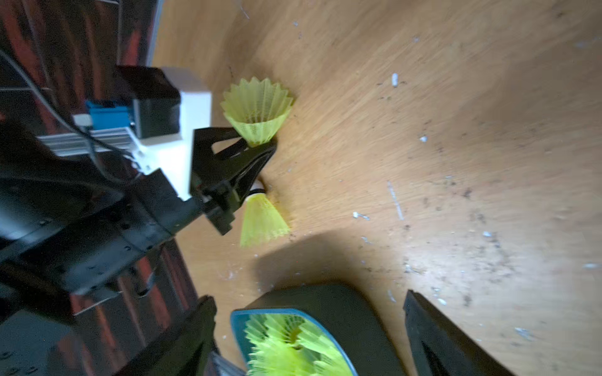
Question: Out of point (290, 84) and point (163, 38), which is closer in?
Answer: point (290, 84)

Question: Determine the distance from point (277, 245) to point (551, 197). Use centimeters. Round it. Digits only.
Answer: 26

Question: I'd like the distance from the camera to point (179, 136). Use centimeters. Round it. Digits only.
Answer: 15

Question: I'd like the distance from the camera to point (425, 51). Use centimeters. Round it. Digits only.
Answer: 14

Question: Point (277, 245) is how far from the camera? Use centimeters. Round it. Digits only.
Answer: 30

